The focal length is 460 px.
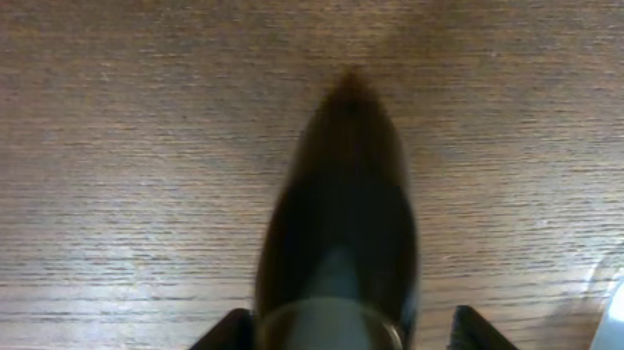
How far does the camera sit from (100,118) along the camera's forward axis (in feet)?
0.512

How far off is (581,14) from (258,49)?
0.094m

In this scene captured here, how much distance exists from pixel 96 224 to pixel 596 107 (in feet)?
0.579

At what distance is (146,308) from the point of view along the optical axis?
191mm

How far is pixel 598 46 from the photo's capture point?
12.4 cm

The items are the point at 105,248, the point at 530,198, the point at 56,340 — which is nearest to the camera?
the point at 530,198

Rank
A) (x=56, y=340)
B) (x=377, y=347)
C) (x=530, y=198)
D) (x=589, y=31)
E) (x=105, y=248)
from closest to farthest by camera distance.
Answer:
(x=377, y=347) < (x=589, y=31) < (x=530, y=198) < (x=105, y=248) < (x=56, y=340)

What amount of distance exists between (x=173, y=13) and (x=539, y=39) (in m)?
0.107

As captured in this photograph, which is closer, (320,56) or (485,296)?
(320,56)

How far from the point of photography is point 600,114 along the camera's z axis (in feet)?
0.433

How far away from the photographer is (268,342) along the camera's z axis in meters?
0.073

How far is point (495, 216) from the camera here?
5.99 inches

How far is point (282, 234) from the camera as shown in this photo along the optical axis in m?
0.095

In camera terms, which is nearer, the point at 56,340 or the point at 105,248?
the point at 105,248

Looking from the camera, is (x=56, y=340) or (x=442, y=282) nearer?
(x=442, y=282)

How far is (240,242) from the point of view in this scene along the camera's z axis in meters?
0.171

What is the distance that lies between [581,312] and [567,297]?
0.033ft

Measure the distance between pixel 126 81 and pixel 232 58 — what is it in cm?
3.6

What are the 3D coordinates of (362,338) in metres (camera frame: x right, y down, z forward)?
(0.008, 0.026, 0.071)

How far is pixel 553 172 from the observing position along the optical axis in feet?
0.467

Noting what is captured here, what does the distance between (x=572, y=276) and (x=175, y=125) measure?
0.150 meters

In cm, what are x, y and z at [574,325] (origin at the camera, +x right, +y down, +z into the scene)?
(10.2, 5.9, 16.8)

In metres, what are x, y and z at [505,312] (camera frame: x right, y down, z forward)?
(0.075, 0.053, 0.170)
